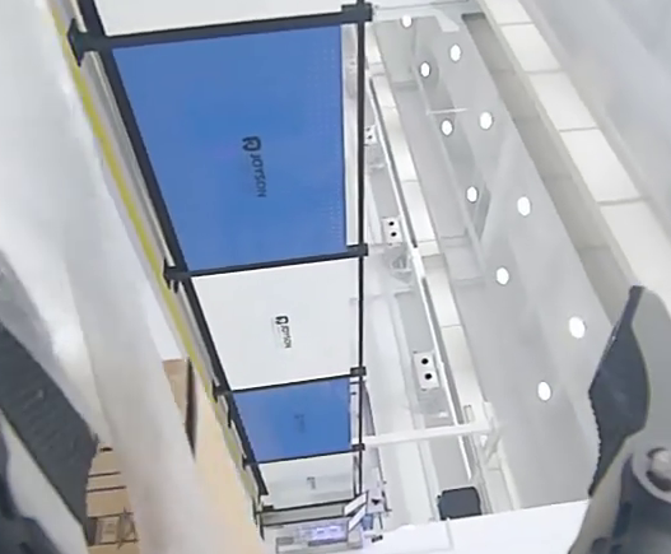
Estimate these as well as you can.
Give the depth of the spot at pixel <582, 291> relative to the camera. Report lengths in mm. 9708mm
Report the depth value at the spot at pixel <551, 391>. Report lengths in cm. 944.6cm
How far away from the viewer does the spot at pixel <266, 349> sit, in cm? 414.4cm
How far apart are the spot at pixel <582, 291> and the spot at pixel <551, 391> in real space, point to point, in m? 1.668m
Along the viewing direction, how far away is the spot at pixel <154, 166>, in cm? 285.5cm
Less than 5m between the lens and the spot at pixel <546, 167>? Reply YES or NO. NO
